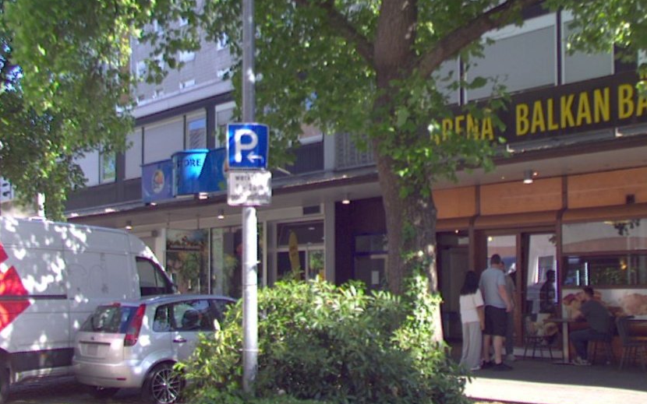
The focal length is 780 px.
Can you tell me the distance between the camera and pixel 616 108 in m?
11.8

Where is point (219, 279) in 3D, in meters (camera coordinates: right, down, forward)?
(-2.98, 2.17, 22.09)

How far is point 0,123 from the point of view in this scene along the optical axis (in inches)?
641

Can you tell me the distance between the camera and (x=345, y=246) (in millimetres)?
18834

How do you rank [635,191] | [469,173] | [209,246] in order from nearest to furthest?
1. [469,173]
2. [635,191]
3. [209,246]

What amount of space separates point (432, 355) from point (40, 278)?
573 cm

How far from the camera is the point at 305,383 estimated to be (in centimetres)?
751

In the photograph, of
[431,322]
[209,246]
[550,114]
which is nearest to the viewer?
[431,322]

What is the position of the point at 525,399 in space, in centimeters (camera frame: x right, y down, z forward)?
(265, 253, 1005)

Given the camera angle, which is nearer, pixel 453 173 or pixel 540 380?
pixel 453 173

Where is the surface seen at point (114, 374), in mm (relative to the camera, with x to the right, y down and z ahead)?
(-2684, 2165, 9837)

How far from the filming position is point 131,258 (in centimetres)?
1284

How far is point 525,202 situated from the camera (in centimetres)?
1508

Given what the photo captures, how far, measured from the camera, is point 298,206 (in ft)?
62.3

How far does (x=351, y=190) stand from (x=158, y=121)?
1021 cm

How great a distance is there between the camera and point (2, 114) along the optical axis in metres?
17.2

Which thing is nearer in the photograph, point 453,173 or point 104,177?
point 453,173

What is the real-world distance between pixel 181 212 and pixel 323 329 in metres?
13.1

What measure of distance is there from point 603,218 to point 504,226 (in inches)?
78.2

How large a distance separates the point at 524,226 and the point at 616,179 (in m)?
1.85

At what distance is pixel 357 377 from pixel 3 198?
40.0ft

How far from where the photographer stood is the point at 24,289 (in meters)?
10.6
